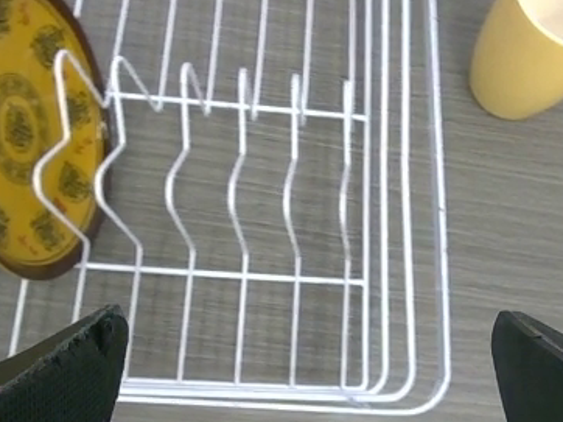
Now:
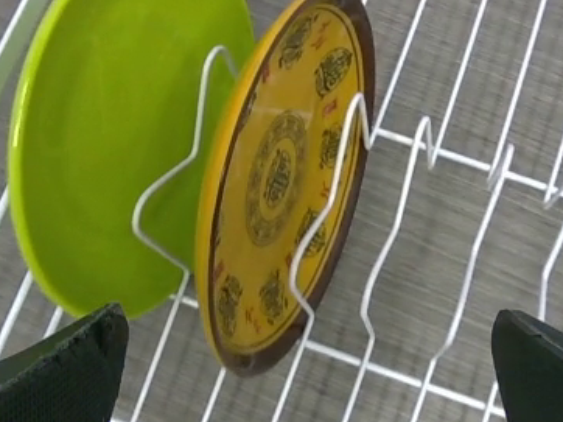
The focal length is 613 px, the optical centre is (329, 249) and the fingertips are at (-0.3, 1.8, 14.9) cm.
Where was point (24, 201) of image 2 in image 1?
out of view
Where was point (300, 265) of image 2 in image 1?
[71, 208]
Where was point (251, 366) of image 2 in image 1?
[31, 275]
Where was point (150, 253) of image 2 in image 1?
out of view
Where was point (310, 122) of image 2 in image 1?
[40, 85]
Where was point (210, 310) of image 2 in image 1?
out of view
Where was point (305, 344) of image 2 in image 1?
[86, 266]
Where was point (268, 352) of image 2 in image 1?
[50, 267]
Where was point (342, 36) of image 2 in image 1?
[46, 15]
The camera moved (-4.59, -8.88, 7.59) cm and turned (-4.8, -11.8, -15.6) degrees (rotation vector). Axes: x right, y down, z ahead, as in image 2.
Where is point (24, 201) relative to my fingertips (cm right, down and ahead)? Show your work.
Same point in image 1: out of view, so can't triangulate
Estimated depth ≈ 17.4 cm
Right of the camera = (x − centre x) × depth / focal length = (24 − 329) × 17.4 / 613 = -8.7 cm
Down from the camera = (y − centre y) × depth / focal length = (201 − 249) × 17.4 / 613 = -1.4 cm
Offset = (right, down, depth) − fingertips = (-8.7, -1.4, 17.4) − (-0.3, 1.8, 14.9) = (-8.4, -3.2, 2.5) cm
If I closed now, would that point be between the fingertips? no
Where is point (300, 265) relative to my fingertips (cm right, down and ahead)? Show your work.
Same point in image 1: (71, 208)
Lens distortion: small
With the camera's turn undone = (71, 208) rotated by (4.8, 11.8, 15.6) degrees = (232, 112)
Parallax in y = 112 − 265 = -153 px
Pixels from centre = 112 − 249 = -137 px
Depth = (focal length × move down − pixels from centre × move ahead) / parallax = (613 × (-8.88) − (-137) × 7.59) / (-153) = (-5443.44 − (-1039.83)) / (-153) = -4403.61 / (-153) = 28.8 cm
Right of the camera = (x − centre x) × depth / focal length = (300 − 329) × 28.8 / 613 = -1.4 cm
Down from the camera = (y − centre y) × depth / focal length = (265 − 249) × 28.8 / 613 = 0.8 cm
Offset = (right, down, depth) − fingertips = (-1.4, 0.8, 28.8) − (-0.3, 1.8, 14.9) = (-1.1, -1.0, 13.9) cm
If I closed now, would that point be between the fingertips? no
